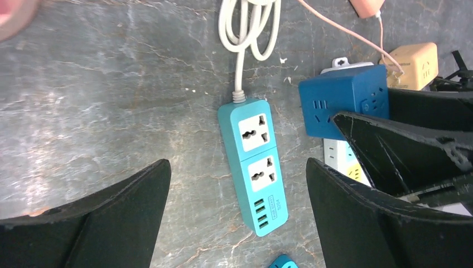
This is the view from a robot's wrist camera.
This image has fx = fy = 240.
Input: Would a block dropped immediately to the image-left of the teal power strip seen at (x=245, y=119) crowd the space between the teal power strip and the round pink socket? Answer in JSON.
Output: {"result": "yes"}
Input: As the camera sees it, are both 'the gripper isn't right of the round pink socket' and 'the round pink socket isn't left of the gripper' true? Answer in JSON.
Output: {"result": "no"}
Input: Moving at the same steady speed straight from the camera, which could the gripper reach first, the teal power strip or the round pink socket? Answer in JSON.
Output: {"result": "the round pink socket"}
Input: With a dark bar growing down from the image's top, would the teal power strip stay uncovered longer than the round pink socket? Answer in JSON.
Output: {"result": "yes"}
